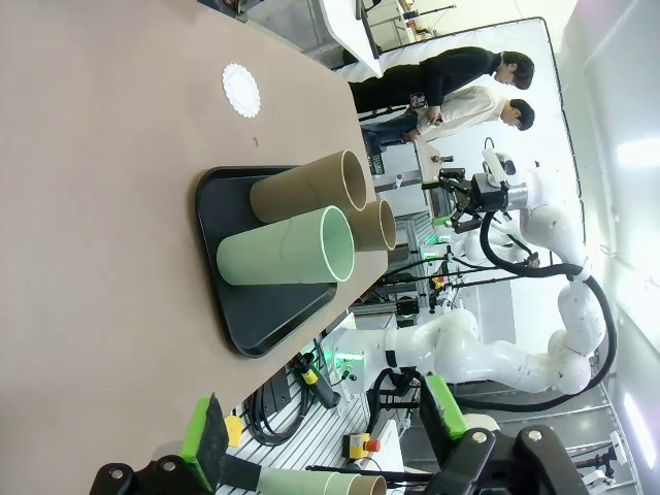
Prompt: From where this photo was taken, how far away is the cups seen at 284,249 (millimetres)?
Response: 407 mm.

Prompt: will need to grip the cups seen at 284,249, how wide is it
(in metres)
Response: 0.073 m.

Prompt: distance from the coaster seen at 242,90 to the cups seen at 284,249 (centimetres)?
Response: 30.4 cm.

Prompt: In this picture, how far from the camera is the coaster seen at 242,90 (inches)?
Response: 21.5 in.

